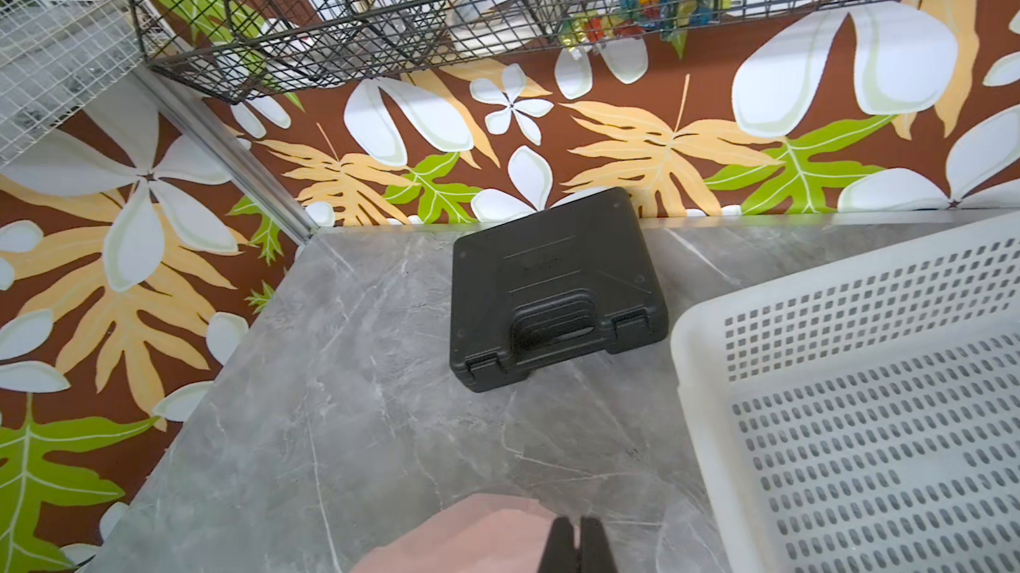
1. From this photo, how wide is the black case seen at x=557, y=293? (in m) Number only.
0.224
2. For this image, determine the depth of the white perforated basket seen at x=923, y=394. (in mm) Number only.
358
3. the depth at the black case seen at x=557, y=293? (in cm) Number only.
44.1
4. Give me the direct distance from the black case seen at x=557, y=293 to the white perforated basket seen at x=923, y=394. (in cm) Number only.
34.0
